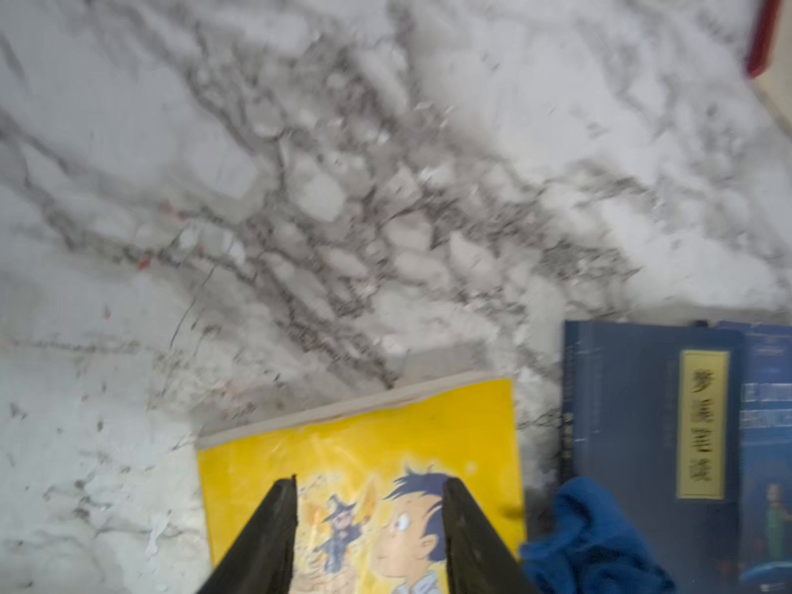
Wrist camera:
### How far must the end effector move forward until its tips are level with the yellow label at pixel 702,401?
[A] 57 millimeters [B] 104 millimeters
B

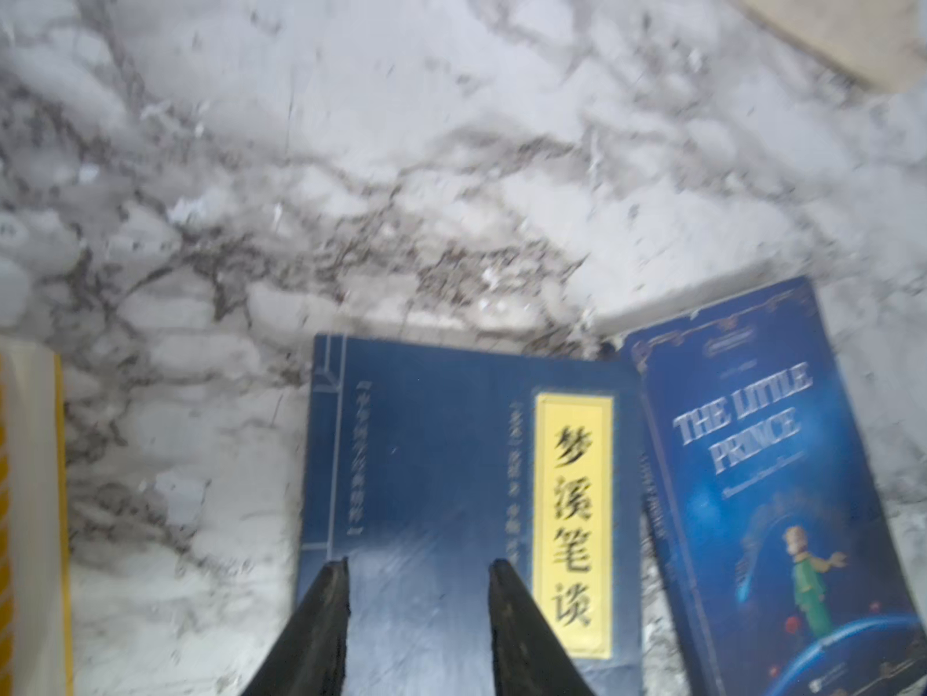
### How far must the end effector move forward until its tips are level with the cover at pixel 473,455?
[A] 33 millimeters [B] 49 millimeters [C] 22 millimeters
B

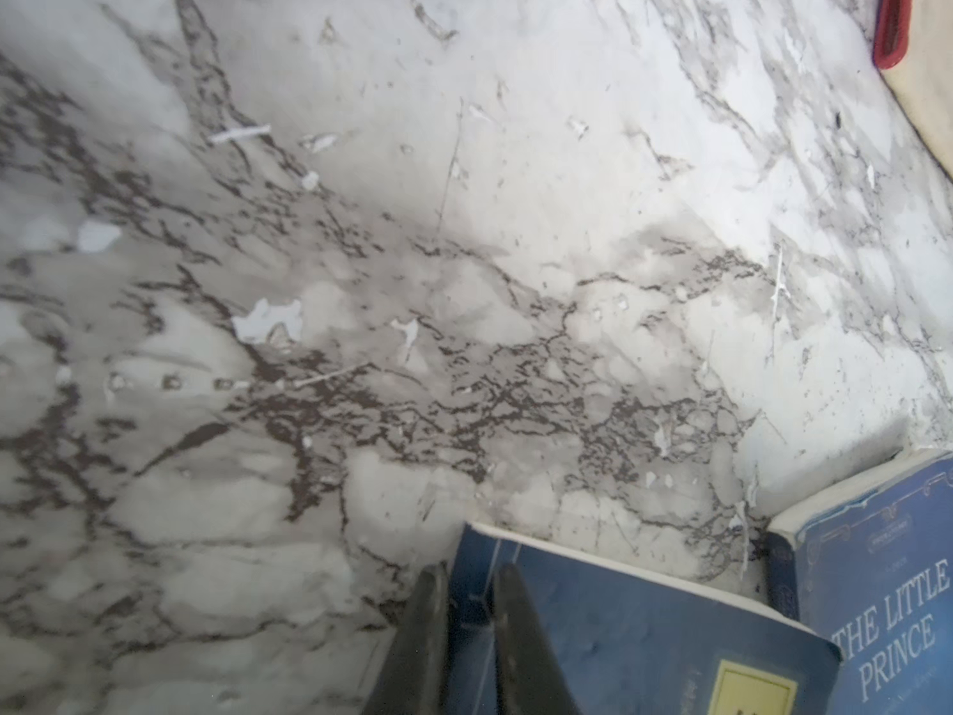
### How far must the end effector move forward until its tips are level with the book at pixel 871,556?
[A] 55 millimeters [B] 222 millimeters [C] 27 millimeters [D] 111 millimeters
A

